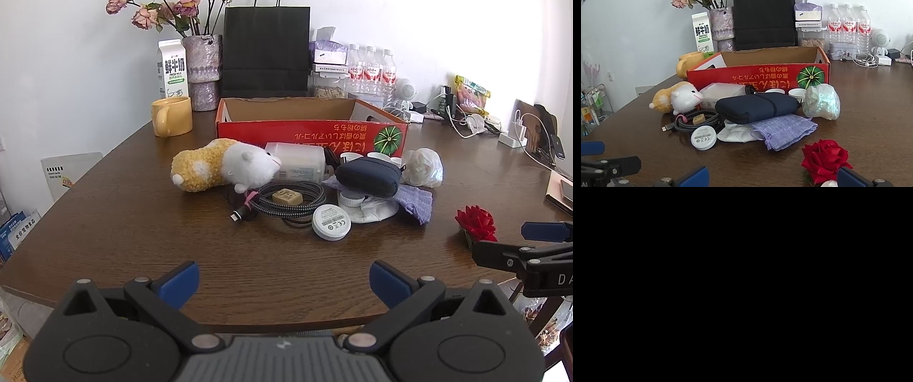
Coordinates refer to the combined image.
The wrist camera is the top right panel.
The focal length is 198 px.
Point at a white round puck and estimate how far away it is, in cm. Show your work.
Location: (704, 137)
Endpoints: (694, 147), (713, 128)
Apparent span = √((713 − 694)² + (147 − 128)²) = 27 px
Actual span ≈ 4.0 cm
Depth = focal length × actual span / apparent span = 198 × 4.0 / 27 = 29.3 cm
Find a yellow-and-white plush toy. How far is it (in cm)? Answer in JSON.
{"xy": [678, 97], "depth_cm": 33.0}
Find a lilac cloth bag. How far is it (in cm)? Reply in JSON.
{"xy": [784, 130], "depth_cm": 28.0}
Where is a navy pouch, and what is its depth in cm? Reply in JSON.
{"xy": [757, 106], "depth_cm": 28.3}
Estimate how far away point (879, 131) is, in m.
0.284
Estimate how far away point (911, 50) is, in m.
0.678
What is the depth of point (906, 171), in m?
0.205
